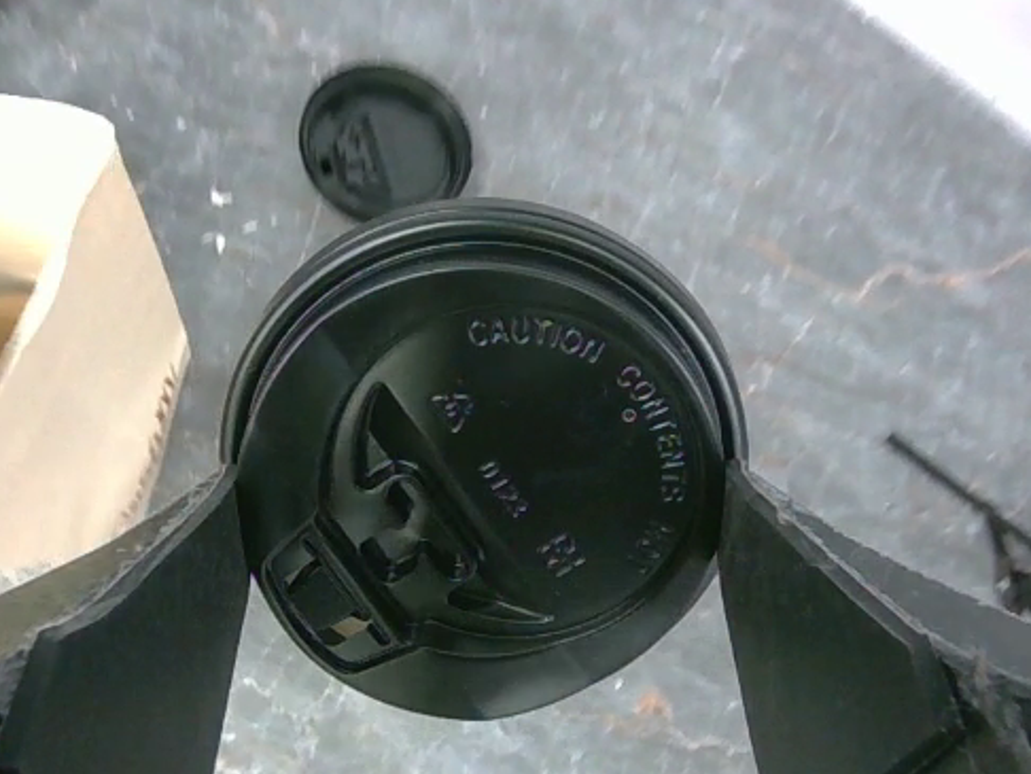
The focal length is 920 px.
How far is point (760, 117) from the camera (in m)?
0.558
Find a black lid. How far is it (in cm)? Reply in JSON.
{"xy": [385, 130], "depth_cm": 49.8}
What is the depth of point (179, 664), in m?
0.109
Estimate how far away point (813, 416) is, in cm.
53.0
